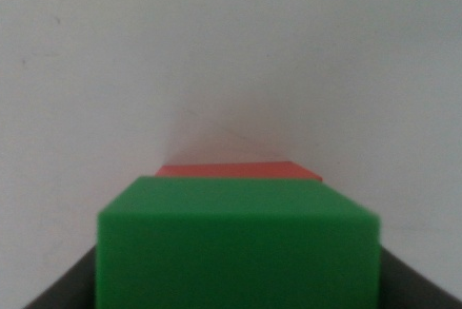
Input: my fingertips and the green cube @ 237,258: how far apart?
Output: roughly 3.9 centimetres
